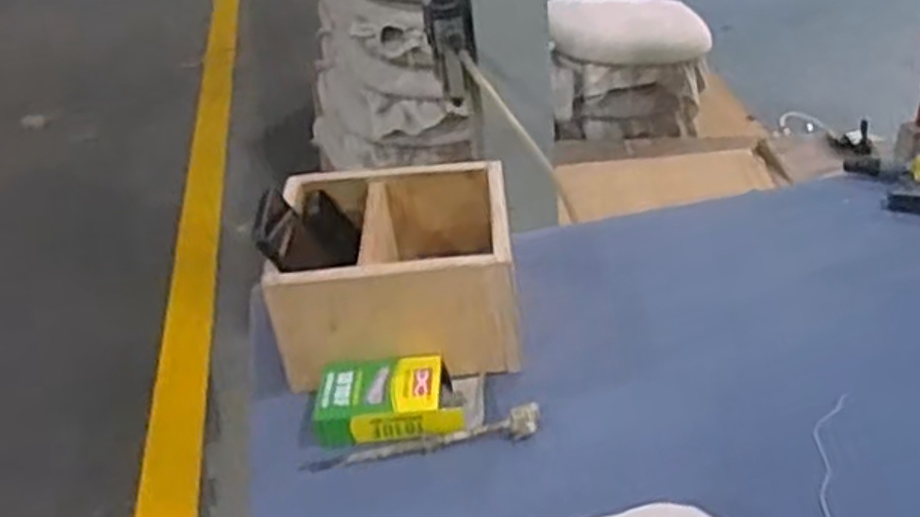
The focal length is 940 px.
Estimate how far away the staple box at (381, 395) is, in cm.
85.9
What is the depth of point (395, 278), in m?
0.882
